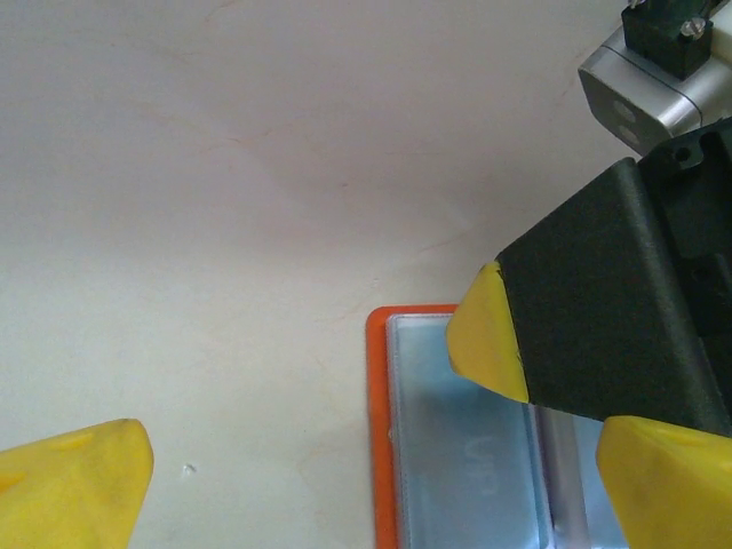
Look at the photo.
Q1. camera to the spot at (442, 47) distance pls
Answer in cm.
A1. 23.1

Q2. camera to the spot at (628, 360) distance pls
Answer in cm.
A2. 8.9

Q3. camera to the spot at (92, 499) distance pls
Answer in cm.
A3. 7.6

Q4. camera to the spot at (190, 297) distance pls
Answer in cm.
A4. 17.6

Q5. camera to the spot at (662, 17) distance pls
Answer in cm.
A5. 12.0

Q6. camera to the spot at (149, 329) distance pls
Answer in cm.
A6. 17.0

